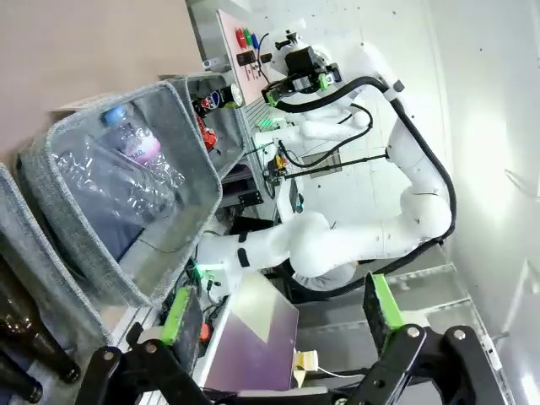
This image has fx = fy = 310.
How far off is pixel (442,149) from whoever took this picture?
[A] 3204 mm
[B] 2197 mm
[A]
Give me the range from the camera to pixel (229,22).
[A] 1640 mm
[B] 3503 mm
[A]
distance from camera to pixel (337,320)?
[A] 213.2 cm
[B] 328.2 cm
[B]
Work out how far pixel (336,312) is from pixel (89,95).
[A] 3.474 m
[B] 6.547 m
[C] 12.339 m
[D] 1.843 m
[A]
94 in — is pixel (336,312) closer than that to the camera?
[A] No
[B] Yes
[A]
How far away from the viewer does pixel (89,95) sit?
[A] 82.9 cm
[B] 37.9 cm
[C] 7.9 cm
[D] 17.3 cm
[B]
